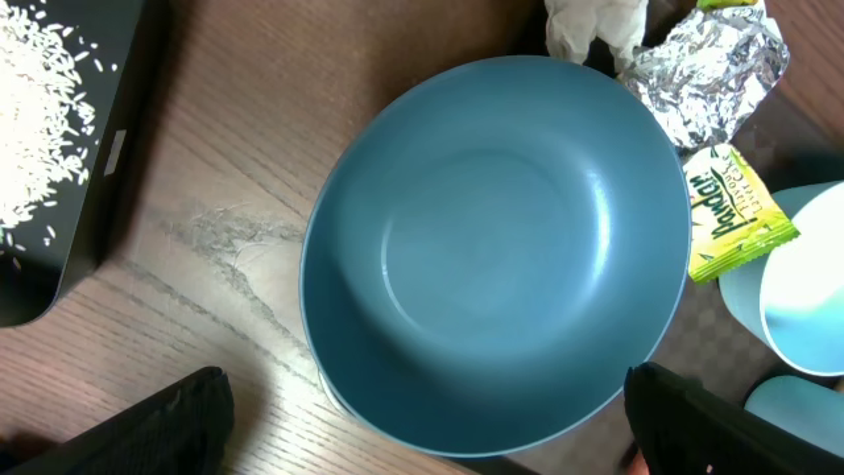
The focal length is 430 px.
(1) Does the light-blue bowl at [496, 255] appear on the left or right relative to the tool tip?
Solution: In the photo, the light-blue bowl at [496, 255] is found to the right of the gripper.
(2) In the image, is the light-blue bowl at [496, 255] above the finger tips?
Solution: Yes.
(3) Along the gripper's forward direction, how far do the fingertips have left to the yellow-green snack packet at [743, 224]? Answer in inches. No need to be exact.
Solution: To be level with the yellow-green snack packet at [743, 224], the gripper must still advance 6 in.
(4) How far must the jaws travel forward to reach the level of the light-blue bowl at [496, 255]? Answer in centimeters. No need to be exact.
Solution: The along-axis distance from the fingertips to the light-blue bowl at [496, 255] works out to 16 cm.
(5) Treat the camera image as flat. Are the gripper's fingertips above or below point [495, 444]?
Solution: The gripper's fingertips appear above point [495, 444] in the camera image.
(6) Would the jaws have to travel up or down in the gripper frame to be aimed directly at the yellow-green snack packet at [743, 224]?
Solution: In the tool frame, the vertical direction toward the yellow-green snack packet at [743, 224] is down.
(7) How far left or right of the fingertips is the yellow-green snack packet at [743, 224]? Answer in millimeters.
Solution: The off-center distance of the yellow-green snack packet at [743, 224] from the gripper centerline is 174 mm right.
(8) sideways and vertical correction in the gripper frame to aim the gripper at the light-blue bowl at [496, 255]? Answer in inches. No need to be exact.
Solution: The in-plane displacement from the gripper axis to the light-blue bowl at [496, 255] amounts to 2 in right and 2 in down.
